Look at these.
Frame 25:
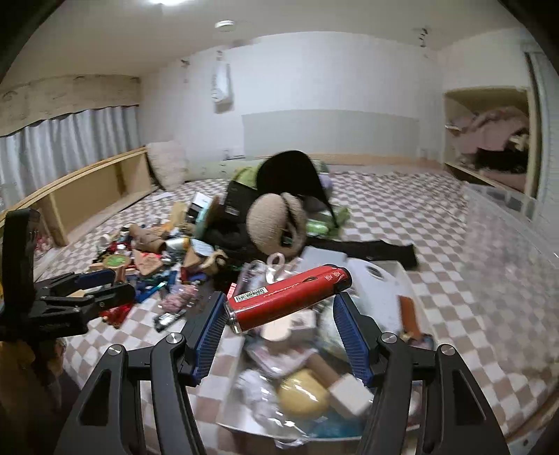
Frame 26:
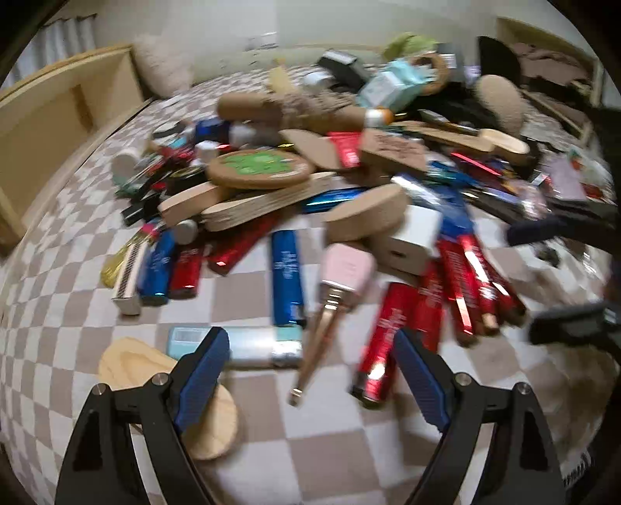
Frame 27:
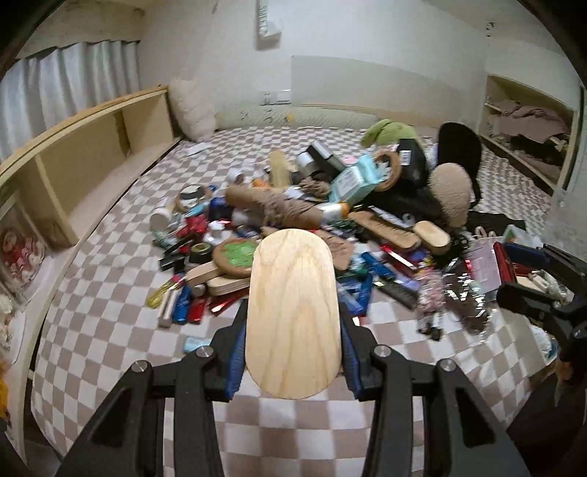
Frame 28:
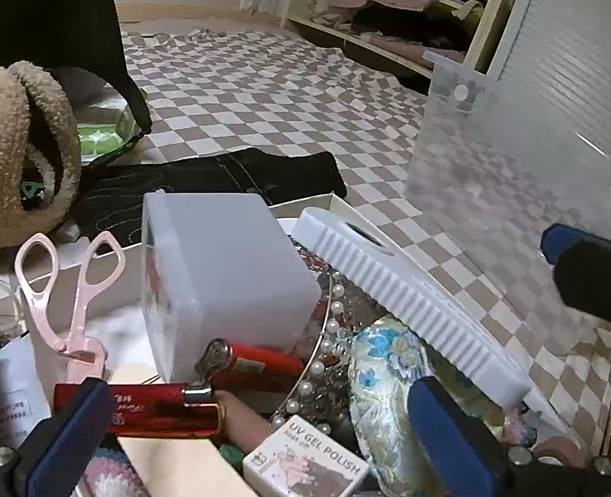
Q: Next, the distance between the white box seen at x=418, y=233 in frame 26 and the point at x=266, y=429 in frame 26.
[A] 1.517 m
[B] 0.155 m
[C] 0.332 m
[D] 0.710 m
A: [B] 0.155 m
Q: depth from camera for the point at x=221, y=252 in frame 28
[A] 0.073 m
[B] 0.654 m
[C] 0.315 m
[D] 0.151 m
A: [D] 0.151 m
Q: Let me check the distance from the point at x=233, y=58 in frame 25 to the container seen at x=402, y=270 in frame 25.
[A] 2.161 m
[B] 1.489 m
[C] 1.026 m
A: [B] 1.489 m
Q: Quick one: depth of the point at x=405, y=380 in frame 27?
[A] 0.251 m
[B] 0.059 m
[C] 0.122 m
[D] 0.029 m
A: [B] 0.059 m
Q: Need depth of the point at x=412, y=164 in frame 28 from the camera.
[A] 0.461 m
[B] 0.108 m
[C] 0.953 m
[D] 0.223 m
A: [A] 0.461 m
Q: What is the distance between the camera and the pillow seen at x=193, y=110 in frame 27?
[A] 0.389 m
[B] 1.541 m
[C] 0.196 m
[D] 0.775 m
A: [D] 0.775 m
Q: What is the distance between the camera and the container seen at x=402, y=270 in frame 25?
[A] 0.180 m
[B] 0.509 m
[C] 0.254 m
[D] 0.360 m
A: [D] 0.360 m
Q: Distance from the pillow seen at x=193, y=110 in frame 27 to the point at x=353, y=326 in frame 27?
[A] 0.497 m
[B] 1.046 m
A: [B] 1.046 m
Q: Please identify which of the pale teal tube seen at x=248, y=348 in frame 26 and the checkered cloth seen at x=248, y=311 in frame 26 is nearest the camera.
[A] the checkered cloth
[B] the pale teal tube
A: [B] the pale teal tube
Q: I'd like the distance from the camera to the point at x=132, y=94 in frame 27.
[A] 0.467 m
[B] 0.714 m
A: [A] 0.467 m
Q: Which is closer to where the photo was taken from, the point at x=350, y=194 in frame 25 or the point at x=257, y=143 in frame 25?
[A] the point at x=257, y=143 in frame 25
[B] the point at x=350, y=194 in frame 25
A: [B] the point at x=350, y=194 in frame 25
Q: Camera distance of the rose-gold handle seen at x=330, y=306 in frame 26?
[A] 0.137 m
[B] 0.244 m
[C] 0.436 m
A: [A] 0.137 m
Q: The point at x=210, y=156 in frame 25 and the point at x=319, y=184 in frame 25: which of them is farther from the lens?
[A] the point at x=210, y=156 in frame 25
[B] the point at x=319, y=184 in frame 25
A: [A] the point at x=210, y=156 in frame 25
